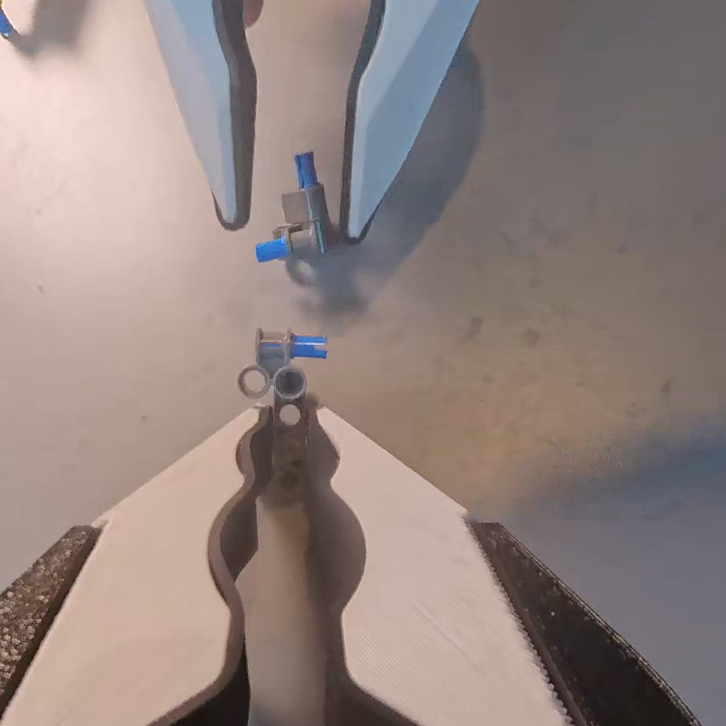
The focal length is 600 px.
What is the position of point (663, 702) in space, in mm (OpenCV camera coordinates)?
(35, 40, 67)

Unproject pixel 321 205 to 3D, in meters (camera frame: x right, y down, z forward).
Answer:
(-0.012, -0.038, 0.163)

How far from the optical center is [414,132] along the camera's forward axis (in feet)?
0.41

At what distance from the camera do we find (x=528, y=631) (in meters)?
0.08

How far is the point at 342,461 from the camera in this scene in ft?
0.37

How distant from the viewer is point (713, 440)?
147 millimetres

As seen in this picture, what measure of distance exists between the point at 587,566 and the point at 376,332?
0.253 feet

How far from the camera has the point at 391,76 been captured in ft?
0.38

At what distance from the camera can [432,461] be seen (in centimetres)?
14.9

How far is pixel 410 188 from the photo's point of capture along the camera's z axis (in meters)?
0.18

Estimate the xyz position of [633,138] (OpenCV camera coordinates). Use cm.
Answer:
(6.8, -5.4, 17.7)

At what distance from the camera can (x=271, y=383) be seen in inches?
5.25

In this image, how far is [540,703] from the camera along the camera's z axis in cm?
6.6
